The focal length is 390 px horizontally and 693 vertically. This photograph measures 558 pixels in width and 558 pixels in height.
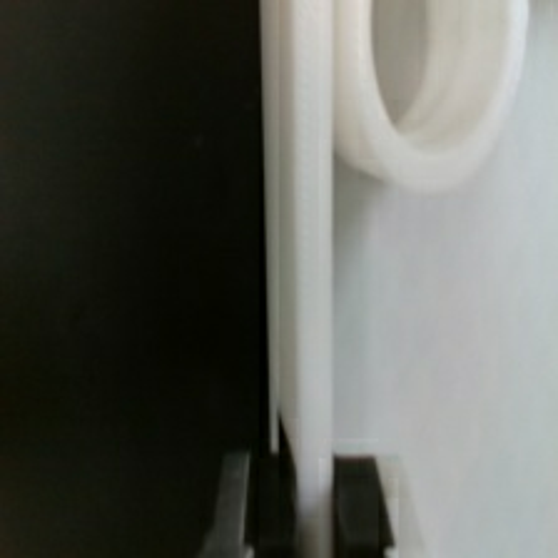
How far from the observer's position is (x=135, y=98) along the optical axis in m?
0.09

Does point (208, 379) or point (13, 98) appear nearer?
point (13, 98)

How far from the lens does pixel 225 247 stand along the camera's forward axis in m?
0.10

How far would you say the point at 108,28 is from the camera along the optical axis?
0.09 metres

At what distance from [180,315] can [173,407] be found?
0.046ft

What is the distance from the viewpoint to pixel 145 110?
0.09 meters

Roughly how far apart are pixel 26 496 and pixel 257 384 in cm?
5.8

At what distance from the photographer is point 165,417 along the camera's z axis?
10.2 cm

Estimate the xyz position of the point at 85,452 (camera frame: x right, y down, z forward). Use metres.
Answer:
(-0.049, 0.025, 0.098)

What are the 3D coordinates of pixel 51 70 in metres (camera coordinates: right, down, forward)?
(-0.050, -0.025, 0.085)

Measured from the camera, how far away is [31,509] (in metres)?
0.10

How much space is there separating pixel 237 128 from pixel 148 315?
34 mm

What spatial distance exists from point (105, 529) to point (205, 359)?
0.04 metres

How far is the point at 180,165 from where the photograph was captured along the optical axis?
0.10 m

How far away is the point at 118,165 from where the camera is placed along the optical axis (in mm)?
92

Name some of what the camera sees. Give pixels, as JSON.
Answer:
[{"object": "round corner socket", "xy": [444, 100]}]
